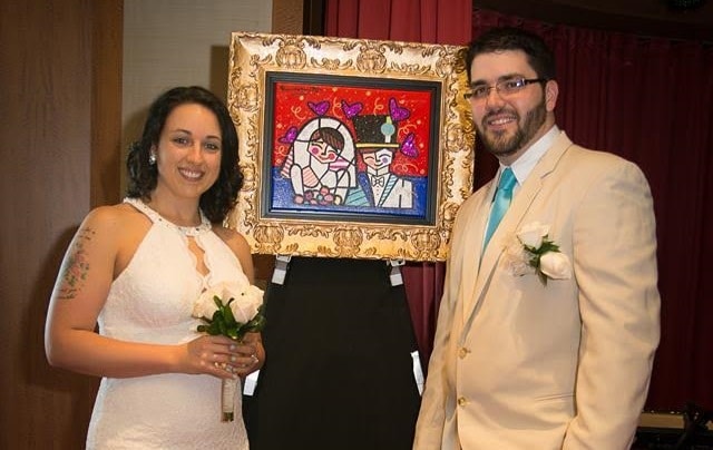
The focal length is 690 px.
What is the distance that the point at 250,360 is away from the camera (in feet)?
6.51

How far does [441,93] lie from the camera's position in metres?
2.56

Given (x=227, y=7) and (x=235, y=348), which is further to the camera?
(x=227, y=7)

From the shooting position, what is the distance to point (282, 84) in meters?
2.52

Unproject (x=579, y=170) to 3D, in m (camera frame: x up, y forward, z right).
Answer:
(0.14, 1.79, 0.58)

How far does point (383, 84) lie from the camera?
2.55 meters

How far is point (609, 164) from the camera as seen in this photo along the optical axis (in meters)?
1.74

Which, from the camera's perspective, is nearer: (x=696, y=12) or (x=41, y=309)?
(x=41, y=309)

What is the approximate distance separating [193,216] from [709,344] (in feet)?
16.3

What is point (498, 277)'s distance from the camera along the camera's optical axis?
185 centimetres

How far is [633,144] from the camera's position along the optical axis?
18.1 ft

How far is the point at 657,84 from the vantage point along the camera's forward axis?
5566 mm

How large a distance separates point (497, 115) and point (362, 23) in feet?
4.03

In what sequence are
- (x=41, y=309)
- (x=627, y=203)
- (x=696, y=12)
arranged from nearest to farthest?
(x=627, y=203) → (x=41, y=309) → (x=696, y=12)

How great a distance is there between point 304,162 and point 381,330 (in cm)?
70

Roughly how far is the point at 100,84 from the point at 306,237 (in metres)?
1.34

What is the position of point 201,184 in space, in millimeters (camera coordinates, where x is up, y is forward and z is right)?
(123, 2100, -471)

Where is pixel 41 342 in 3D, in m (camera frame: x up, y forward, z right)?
(-0.52, 3.07, -1.39)

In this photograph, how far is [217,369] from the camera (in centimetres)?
188

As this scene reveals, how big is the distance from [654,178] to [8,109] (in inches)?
184

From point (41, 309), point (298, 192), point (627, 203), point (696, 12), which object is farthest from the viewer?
point (696, 12)

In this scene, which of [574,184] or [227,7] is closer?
[574,184]

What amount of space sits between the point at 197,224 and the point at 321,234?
1.64 feet
